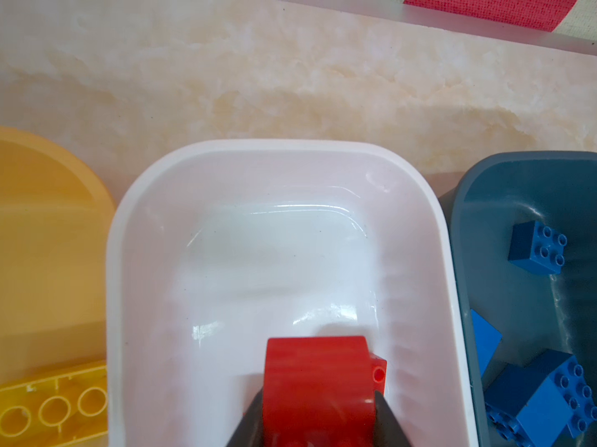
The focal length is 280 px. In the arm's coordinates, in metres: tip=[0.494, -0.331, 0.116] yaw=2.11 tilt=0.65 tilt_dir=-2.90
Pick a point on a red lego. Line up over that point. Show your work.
Red lego: at (315, 380)
Going straight down, the gripper lands at: (315, 405)
Gap right in the picture ≈ -0.004 m
Gap up in the picture ≈ 0.013 m
Picture right, in the arm's axes = (cos(yaw), sin(yaw)) = (cos(2.11), sin(2.11)) = (-0.513, 0.858)
Picture up, in the arm's axes = (-sin(yaw), cos(yaw)) = (-0.858, -0.513)
Move = gap right × picture right + gap up × picture up = -0.004 × (-0.513, 0.858) + 0.013 × (-0.858, -0.513) = (-0.009, -0.010) m
Goal = tip + move = (0.494, -0.331) + (-0.009, -0.010) = (0.485, -0.341) m
Distance to move = √((-0.009)² + (-0.010)²) = 0.013 m
Lined up before moving (within 0.02 m)? 0.013 < 0.02, so yes
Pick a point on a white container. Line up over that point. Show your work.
White container: at (270, 259)
Going straight down, the gripper lands at: (315, 405)
Gap right in the picture ≈ -0.010 m
Gap up in the picture ≈ 0.056 m
Picture right, in the arm's axes = (cos(yaw), sin(yaw)) = (cos(2.11), sin(2.11)) = (-0.513, 0.858)
Picture up, in the arm's axes = (-sin(yaw), cos(yaw)) = (-0.858, -0.513)
Move = gap right × picture right + gap up × picture up = -0.010 × (-0.513, 0.858) + 0.056 × (-0.858, -0.513) = (-0.043, -0.037) m
Goal = tip + move = (0.494, -0.331) + (-0.043, -0.037) = (0.451, -0.368) m
Distance to move = √((-0.043)² + (-0.037)²) = 0.057 m
Lined up before moving (within 0.02 m)? 0.057 ≥ 0.02, so no
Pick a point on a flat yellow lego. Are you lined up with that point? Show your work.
Flat yellow lego: at (38, 411)
Going straight down, the gripper lands at: (315, 405)
Gap right in the picture ≈ -0.123 m
Gap up in the picture ≈ -0.019 m
Picture right, in the arm's axes = (cos(yaw), sin(yaw)) = (cos(2.11), sin(2.11)) = (-0.513, 0.858)
Picture up, in the arm's axes = (-sin(yaw), cos(yaw)) = (-0.858, -0.513)
Move = gap right × picture right + gap up × picture up = -0.123 × (-0.513, 0.858) + (-0.019) × (-0.858, -0.513) = (0.079, -0.096) m
Goal = tip + move = (0.494, -0.331) + (0.079, -0.096) = (0.573, -0.427) m
Distance to move = √(0.079² + (-0.096)²) = 0.124 m
Lined up (within 0.02 m)? 0.124 ≥ 0.02, so no
